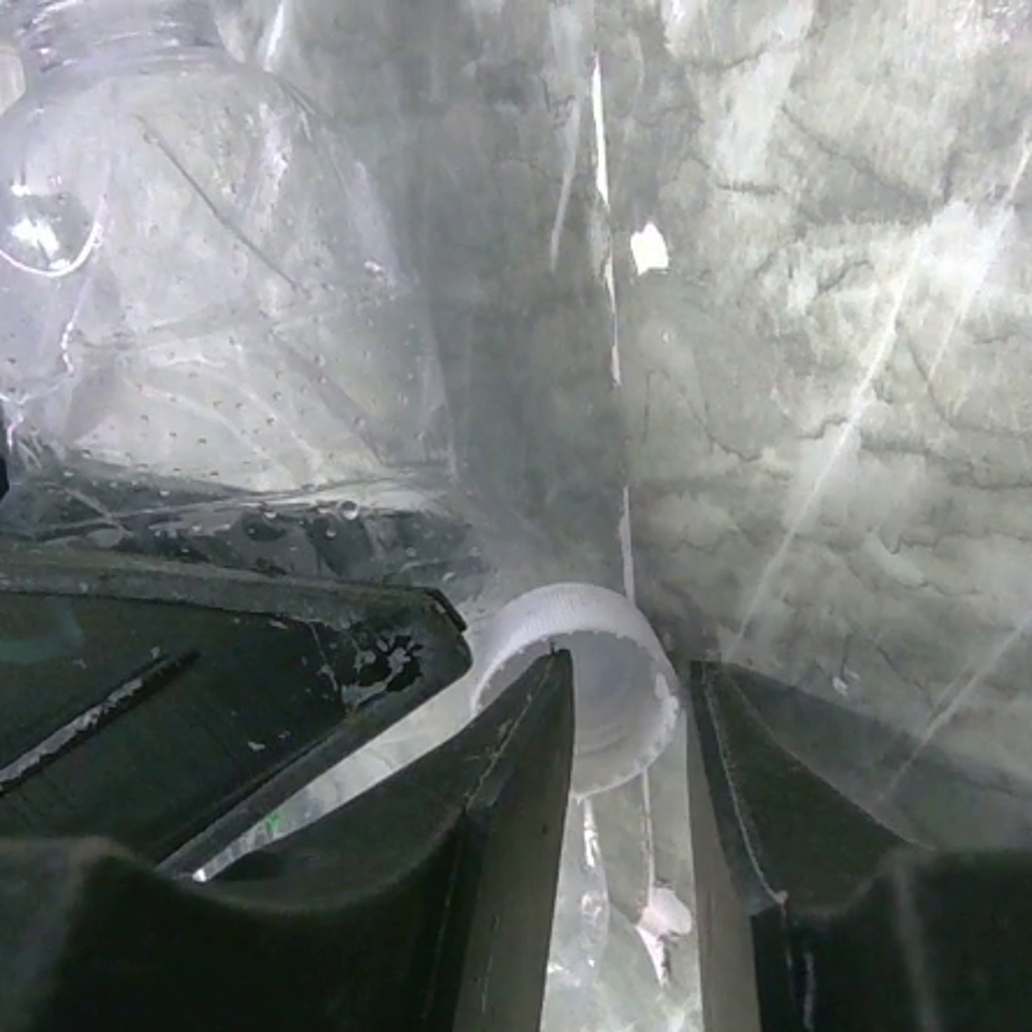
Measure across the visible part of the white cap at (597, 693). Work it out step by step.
True size ~ 3.6 cm
Endpoints: (499, 613), (664, 748)
Size in the image = sqrt((664 - 499)**2 + (748 - 613)**2) = 213 px
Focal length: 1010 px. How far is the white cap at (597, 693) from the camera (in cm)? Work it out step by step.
Distance = focal length * true size / size in the image = 1010 * 3.6 / 213 = 17.1 cm
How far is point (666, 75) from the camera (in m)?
0.114
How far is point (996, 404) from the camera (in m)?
0.096
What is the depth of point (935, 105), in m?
0.090
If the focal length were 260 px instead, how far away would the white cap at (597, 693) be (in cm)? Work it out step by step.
Distance = focal length * true size / size in the image = 260 * 3.6 / 213 = 4.4 cm
